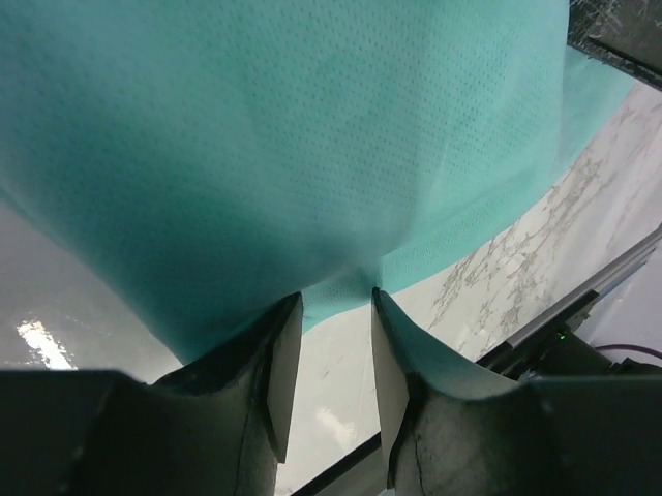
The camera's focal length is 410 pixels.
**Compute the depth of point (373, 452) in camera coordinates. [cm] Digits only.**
33

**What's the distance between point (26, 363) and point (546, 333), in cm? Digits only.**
46

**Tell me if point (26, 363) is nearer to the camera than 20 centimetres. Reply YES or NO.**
YES

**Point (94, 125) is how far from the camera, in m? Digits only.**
0.08

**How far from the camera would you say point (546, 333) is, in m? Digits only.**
0.44

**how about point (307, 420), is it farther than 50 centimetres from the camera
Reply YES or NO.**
NO

